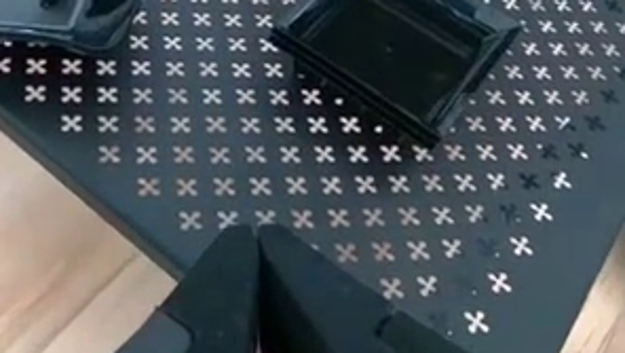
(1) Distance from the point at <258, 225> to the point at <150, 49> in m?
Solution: 0.072
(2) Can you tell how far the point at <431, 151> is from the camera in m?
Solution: 0.234
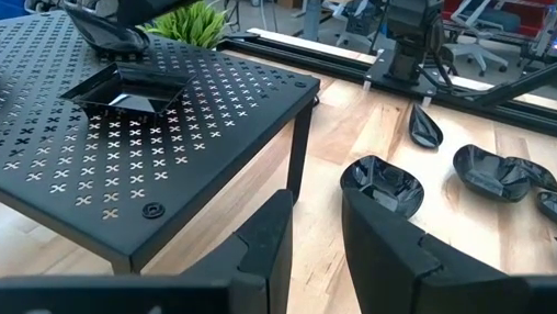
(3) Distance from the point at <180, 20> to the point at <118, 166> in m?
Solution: 0.355
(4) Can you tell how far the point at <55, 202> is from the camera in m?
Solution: 0.158
